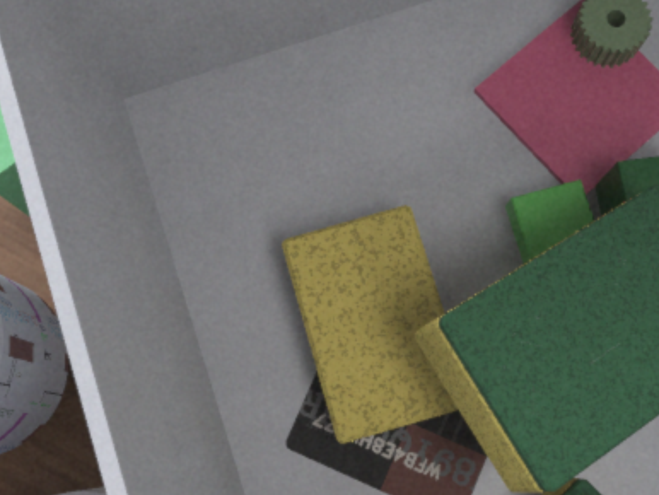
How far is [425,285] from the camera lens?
0.41 metres

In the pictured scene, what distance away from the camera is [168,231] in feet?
1.47

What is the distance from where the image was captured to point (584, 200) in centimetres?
42.5

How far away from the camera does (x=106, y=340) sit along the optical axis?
243 mm

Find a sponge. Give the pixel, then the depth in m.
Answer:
[369, 321], 0.410 m

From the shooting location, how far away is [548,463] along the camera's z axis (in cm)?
32.8

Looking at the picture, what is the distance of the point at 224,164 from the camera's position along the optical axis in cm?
45.4

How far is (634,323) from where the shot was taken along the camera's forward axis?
0.35 meters

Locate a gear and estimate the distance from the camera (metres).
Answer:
(612, 26), 0.440 metres

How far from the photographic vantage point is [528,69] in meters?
0.46
